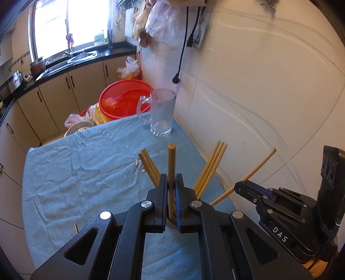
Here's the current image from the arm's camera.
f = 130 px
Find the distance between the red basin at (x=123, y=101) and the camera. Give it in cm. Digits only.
82.3
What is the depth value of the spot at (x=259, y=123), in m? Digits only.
0.314
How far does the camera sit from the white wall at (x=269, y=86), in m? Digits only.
0.245
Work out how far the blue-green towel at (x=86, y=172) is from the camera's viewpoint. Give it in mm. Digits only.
342
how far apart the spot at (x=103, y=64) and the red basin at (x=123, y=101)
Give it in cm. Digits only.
59.5
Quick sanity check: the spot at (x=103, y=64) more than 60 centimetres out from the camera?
yes
